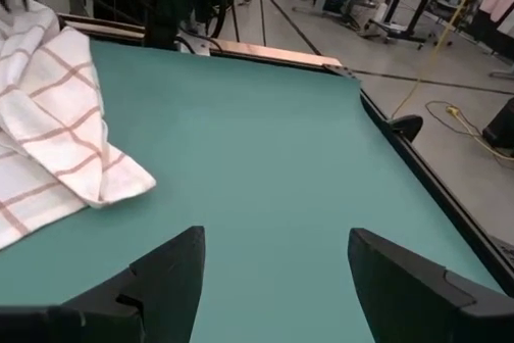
Query: Tell me the sideways distance I'd have to cover to line up with the cloth seen at (18, 161).
Result: 227mm left
